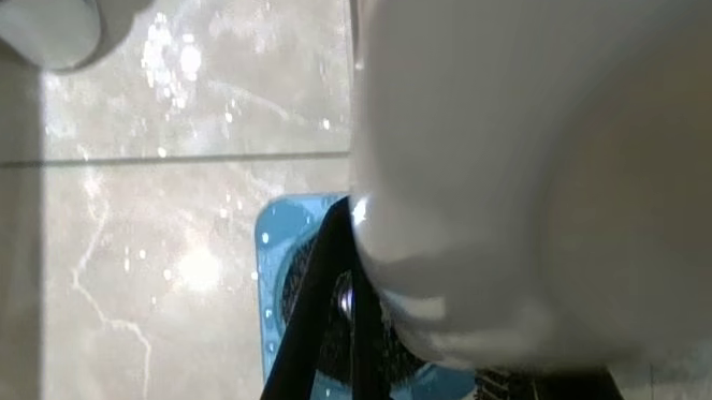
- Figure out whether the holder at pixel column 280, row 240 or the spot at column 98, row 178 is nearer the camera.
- the holder at pixel column 280, row 240
